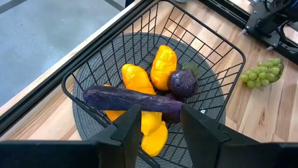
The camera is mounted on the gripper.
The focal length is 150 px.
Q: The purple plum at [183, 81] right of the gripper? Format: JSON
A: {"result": true}
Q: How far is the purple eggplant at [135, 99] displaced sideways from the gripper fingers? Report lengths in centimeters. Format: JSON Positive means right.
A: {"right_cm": -3.5}
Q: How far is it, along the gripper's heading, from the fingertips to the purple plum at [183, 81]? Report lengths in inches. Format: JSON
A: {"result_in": 7.0}
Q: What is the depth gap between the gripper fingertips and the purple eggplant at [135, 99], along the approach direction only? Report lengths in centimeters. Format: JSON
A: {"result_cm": 12.6}
